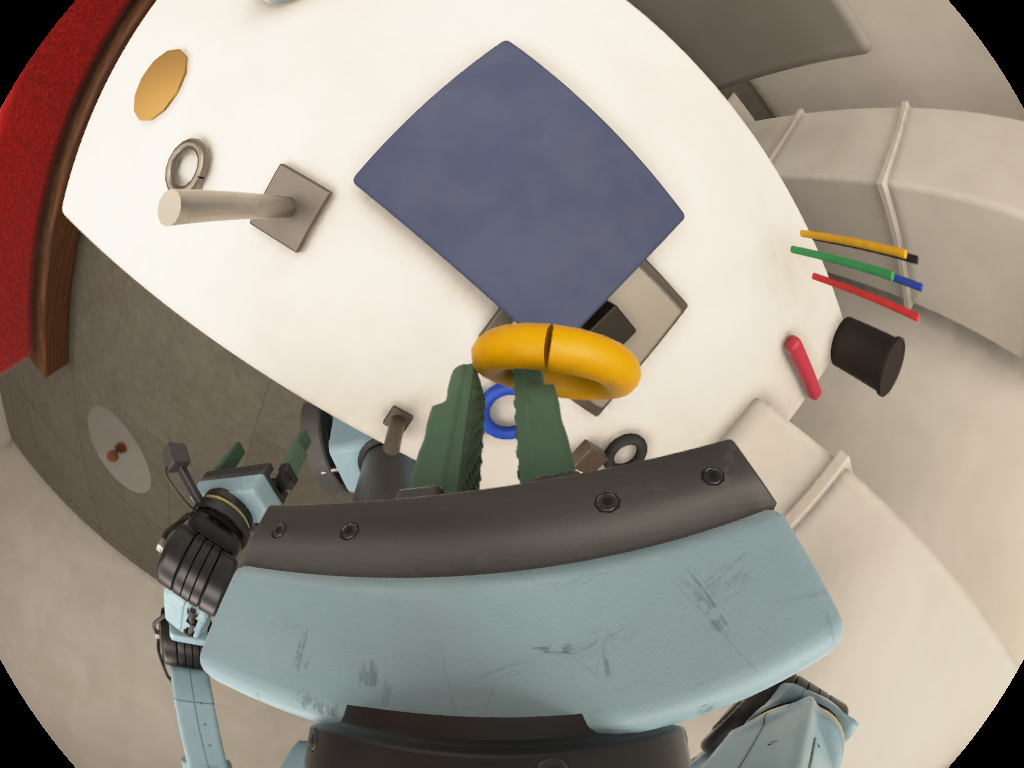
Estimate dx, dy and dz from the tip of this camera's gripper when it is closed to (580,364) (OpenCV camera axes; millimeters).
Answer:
(28, -4, -43)

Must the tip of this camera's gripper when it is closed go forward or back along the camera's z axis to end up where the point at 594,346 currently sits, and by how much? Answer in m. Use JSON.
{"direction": "back", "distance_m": 0.044}

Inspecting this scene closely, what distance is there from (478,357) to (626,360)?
5.3cm

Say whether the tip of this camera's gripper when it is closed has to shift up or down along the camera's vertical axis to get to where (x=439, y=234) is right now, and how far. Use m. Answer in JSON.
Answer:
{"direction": "up", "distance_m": 0.124}

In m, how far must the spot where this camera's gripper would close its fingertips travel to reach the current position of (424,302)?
0.217

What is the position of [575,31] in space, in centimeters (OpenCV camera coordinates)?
(6.6, -36.6, 22.8)

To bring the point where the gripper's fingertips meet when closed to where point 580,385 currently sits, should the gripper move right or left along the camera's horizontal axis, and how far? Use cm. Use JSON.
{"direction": "right", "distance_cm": 3.7}

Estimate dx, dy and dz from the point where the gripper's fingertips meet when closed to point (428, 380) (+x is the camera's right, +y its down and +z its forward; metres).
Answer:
(-0.085, -0.001, 0.222)

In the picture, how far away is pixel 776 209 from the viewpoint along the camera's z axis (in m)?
0.341

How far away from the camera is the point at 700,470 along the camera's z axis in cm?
5.8

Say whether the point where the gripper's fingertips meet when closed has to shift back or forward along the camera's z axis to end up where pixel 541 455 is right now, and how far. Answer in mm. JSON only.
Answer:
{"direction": "back", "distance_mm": 63}

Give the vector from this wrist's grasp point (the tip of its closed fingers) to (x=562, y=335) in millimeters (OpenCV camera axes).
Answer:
(22, -13, -44)

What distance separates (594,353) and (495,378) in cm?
5.1

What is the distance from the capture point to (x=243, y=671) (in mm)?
32

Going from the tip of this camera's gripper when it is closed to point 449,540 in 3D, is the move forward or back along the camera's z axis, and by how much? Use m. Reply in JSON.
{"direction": "back", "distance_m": 0.096}

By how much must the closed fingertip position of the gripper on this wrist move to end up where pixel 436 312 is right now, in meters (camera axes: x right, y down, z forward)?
(-0.071, -0.070, 0.192)

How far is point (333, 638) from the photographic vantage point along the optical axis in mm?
40

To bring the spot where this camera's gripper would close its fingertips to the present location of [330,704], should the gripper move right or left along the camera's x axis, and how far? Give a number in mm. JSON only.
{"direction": "left", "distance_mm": 20}

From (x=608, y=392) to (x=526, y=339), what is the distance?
48 mm

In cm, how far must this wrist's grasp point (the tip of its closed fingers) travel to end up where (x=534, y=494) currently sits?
9.3
